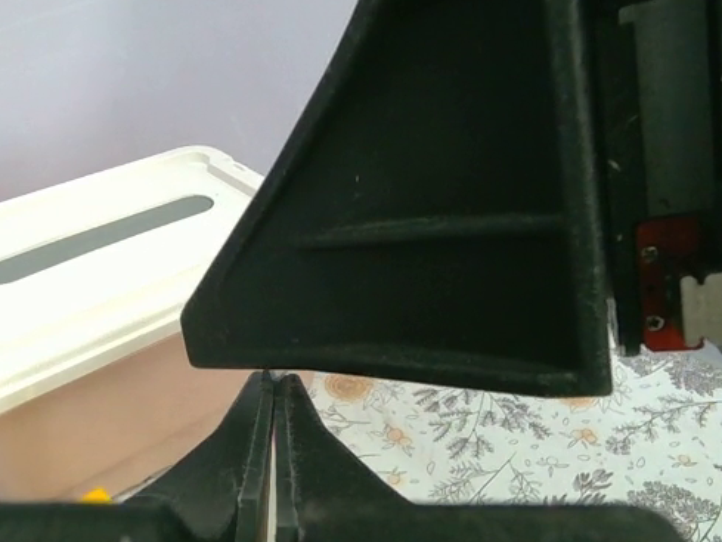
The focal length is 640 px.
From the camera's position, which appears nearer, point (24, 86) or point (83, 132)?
point (24, 86)

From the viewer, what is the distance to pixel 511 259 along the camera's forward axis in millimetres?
100

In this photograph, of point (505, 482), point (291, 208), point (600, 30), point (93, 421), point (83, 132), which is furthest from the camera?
point (83, 132)

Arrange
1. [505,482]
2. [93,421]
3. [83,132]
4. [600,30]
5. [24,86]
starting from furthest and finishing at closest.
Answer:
[83,132] → [24,86] → [505,482] → [93,421] → [600,30]

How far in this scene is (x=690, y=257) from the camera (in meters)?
0.088

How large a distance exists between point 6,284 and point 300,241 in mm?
325

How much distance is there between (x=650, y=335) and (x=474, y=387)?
0.084 ft

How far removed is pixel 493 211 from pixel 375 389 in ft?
1.443

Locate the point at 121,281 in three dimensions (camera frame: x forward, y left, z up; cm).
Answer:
(37.4, 14.6, -0.6)

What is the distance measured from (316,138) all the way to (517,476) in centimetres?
40.5

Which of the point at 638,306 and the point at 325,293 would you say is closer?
the point at 638,306

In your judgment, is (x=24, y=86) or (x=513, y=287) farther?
(x=24, y=86)

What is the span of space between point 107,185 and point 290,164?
1.389ft

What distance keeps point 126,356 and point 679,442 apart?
0.405 m

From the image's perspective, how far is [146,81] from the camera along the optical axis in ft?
1.904

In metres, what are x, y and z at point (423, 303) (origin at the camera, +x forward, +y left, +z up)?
(0.107, -0.010, -0.006)

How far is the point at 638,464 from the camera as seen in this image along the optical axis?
47.2 cm

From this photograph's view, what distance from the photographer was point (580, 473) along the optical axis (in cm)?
46.2

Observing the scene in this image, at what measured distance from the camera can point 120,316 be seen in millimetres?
346

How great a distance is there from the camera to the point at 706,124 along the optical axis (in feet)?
0.284

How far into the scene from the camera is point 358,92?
0.104m

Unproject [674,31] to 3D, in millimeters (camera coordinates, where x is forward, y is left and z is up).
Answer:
(85, -39, 30)

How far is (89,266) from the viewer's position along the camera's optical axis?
38.5 centimetres
